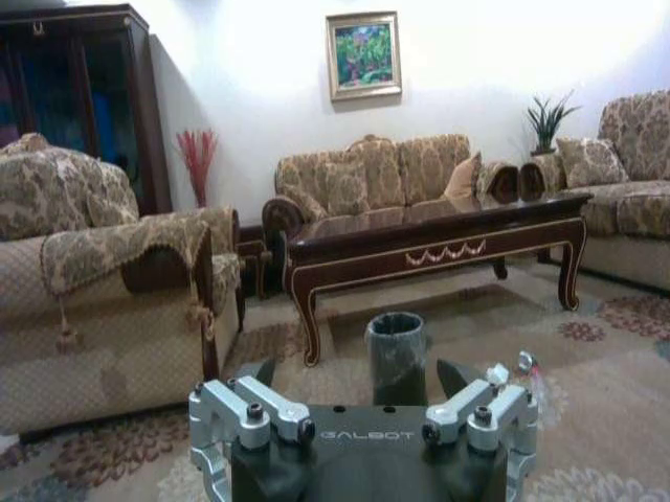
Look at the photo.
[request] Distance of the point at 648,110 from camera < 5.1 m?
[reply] yes
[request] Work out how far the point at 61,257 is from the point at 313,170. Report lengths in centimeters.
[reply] 230.9
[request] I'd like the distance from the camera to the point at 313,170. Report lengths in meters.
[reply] 3.354
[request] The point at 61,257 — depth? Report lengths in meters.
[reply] 1.288
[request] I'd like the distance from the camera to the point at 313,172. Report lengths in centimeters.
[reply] 335.4
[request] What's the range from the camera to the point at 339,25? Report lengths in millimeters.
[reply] 3533
